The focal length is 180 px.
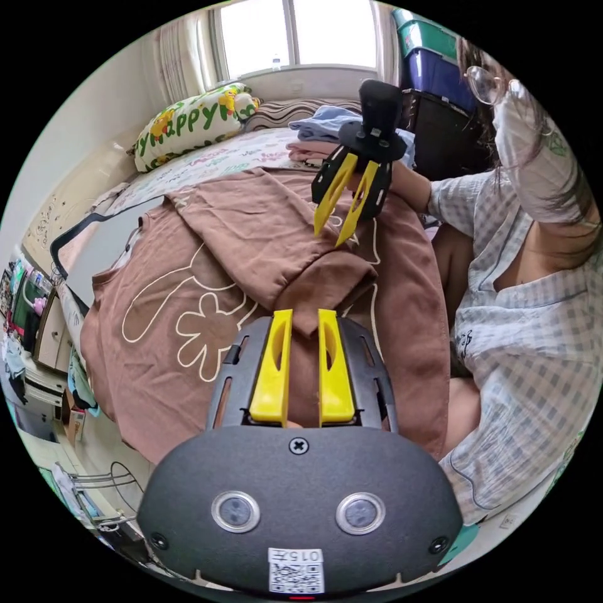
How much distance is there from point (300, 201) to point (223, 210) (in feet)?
0.566

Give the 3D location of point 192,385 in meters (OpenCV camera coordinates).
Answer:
(-0.131, 0.091, 0.171)

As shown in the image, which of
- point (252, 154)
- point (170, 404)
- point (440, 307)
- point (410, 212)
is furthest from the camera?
point (252, 154)

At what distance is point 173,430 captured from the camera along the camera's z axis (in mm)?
167

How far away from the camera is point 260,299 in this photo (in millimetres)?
220

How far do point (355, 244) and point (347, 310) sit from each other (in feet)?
0.394

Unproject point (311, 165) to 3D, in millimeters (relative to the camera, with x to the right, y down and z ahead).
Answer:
(24, -447, 449)

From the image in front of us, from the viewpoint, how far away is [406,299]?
0.211 meters

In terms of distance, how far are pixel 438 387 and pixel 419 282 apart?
0.477 ft

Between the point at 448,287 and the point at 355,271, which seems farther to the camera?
the point at 448,287

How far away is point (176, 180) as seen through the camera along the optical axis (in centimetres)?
56.6

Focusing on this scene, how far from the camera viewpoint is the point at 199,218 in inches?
12.90

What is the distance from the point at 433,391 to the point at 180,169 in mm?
1312

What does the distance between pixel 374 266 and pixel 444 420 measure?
0.745 feet

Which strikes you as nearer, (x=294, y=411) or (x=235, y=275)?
(x=294, y=411)

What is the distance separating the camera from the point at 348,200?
1.030 feet

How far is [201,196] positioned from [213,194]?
0.136 ft

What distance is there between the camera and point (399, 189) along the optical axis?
0.975 feet

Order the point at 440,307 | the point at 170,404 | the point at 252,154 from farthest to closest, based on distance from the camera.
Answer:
the point at 252,154, the point at 440,307, the point at 170,404

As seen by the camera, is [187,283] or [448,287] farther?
[448,287]

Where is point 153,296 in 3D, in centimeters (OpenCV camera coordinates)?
(-26.9, -2.1, 24.7)

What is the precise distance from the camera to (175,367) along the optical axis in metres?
0.183

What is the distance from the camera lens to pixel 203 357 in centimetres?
19.7
